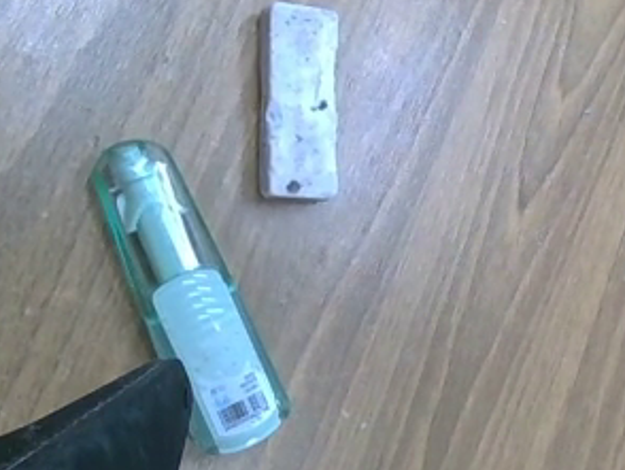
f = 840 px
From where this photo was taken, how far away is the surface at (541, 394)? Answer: That's 27.7cm.
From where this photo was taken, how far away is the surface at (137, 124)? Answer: That's 23.6cm.
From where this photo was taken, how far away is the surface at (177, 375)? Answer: That's 15.3cm.
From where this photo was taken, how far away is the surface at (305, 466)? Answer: That's 24.6cm.
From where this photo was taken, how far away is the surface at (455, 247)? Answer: That's 26.8cm.
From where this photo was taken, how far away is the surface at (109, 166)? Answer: That's 22.4cm.
